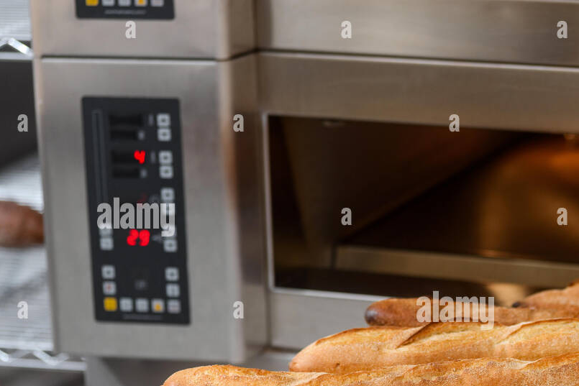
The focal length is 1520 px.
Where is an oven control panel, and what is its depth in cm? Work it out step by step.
Location: (137, 208)
Edges: (127, 98), (144, 320)
Size in pixels = sqrt((144 - 127)^2 + (320 - 98)^2) = 223 px
Real size ≈ 27.6 cm
Distance = focal length * real size / size in pixels = 1520 * 27.6 / 223 = 188.1 cm
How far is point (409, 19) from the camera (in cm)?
177.9
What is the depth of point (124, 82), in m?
1.848
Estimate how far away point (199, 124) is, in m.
1.834
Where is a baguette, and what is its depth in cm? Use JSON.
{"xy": [418, 384], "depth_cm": 145.2}
